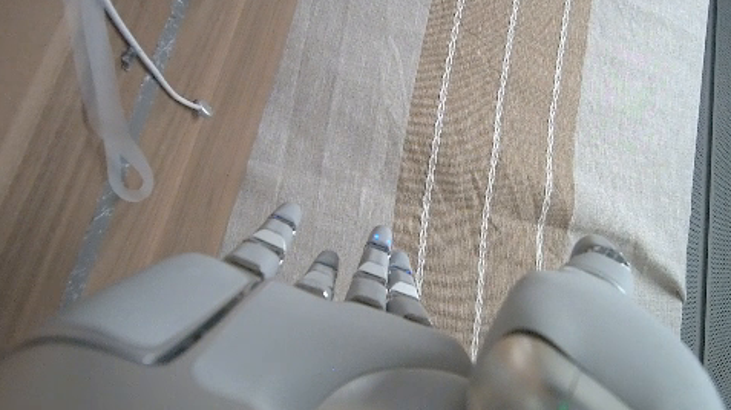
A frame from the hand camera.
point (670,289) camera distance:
56.5 cm
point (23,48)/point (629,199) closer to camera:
Point (23,48)
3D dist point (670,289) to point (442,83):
56.6 cm
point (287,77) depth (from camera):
59.0 cm
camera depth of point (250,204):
54.9 cm
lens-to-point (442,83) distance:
60.5 cm
